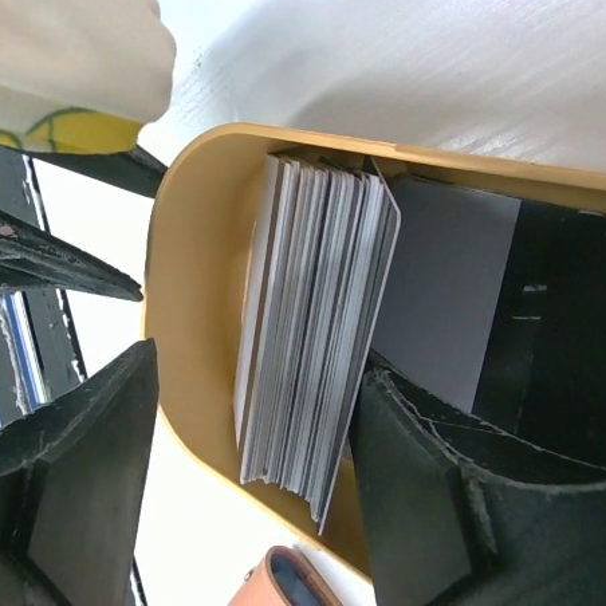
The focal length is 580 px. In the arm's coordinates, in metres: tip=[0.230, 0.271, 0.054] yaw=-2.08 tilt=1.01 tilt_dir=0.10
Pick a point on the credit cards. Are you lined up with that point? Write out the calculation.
Credit cards: pixel (311, 323)
Where the gripper would land if lowered straight down: (252, 350)
Gap right in the image ≈ 0.018 m
Gap up in the image ≈ 0.010 m
Image right, in the arm's axes = (cos(yaw), sin(yaw)) = (cos(-2.08), sin(-2.08)) = (-0.487, -0.873)
Image up, in the arm's axes = (-sin(yaw), cos(yaw)) = (0.873, -0.487)
Move = gap right × image right + gap up × image up = 0.018 × (-0.487, -0.873) + 0.010 × (0.873, -0.487) = (0.000, -0.021) m
Target = tip + move = (0.230, 0.271) + (0.000, -0.021) = (0.230, 0.250) m
Distance to move = √(0.000² + (-0.021)²) = 0.021 m
Lined up (within 0.02 m)? 0.021 ≥ 0.02, so no
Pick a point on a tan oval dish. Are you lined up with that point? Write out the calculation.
Tan oval dish: pixel (192, 271)
Where the gripper would land if lowered straight down: (252, 350)
Gap right in the image ≈ -0.044 m
Gap up in the image ≈ 0.017 m
Image right, in the arm's axes = (cos(yaw), sin(yaw)) = (cos(-2.08), sin(-2.08)) = (-0.487, -0.873)
Image up, in the arm's axes = (-sin(yaw), cos(yaw)) = (0.873, -0.487)
Move = gap right × image right + gap up × image up = -0.044 × (-0.487, -0.873) + 0.017 × (0.873, -0.487) = (0.036, 0.030) m
Target = tip + move = (0.230, 0.271) + (0.036, 0.030) = (0.266, 0.301) m
Distance to move = √(0.036² + 0.030²) = 0.047 m
Lined up (within 0.02 m)? 0.047 ≥ 0.02, so no
